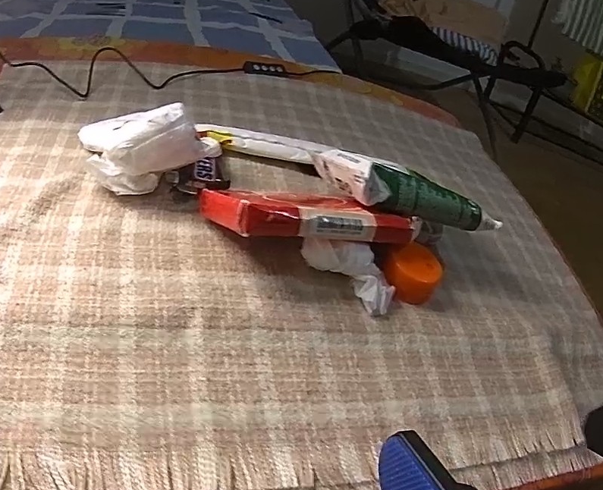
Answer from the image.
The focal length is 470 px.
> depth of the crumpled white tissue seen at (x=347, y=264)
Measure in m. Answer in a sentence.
It's 0.319 m away.
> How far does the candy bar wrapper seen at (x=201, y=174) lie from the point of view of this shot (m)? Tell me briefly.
Close to 0.368 m.
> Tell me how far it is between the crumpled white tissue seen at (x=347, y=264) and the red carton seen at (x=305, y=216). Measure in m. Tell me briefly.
Straight line: 0.048 m.
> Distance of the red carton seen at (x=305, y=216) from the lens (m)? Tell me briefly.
Somewhere near 0.294 m.
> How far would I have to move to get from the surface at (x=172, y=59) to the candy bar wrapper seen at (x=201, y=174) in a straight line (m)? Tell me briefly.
Looks like 0.325 m.
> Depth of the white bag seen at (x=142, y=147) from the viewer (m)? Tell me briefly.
Close to 0.309 m.
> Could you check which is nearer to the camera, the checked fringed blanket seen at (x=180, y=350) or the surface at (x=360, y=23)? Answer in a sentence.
I'd say the checked fringed blanket seen at (x=180, y=350).
